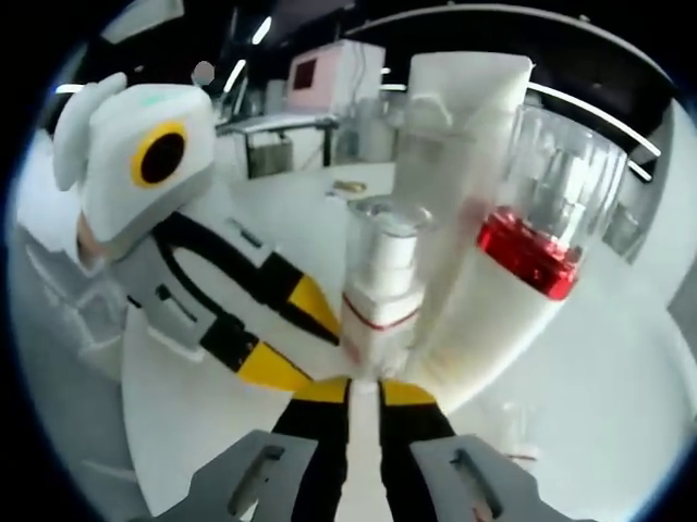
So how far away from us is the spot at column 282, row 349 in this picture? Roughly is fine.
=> approx. 16 cm
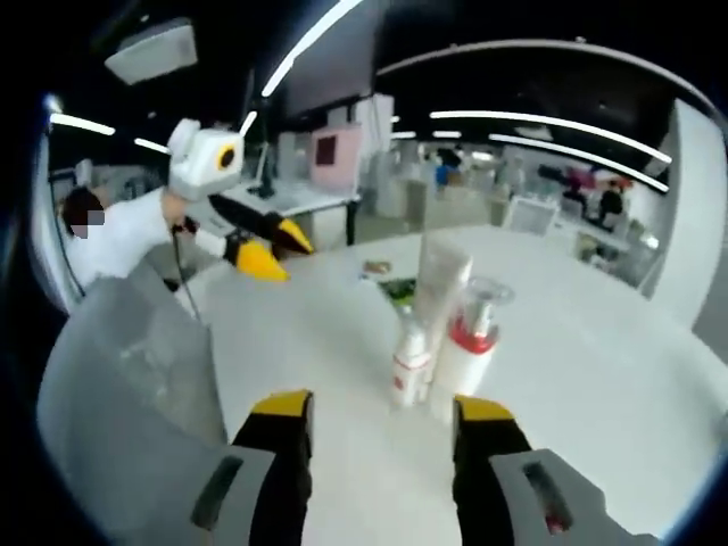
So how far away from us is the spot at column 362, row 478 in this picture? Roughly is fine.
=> approx. 18 cm
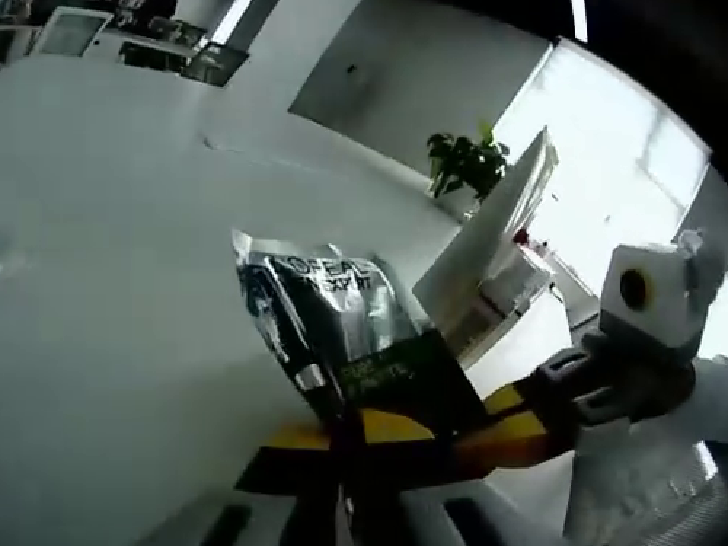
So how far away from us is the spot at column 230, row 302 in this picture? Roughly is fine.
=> approx. 17 cm
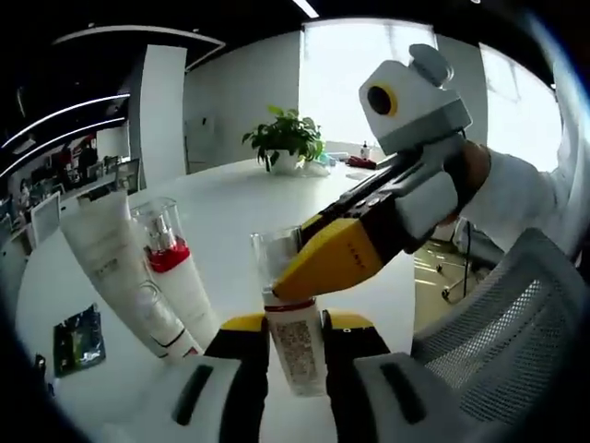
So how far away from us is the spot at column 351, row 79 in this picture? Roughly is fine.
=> approx. 181 cm
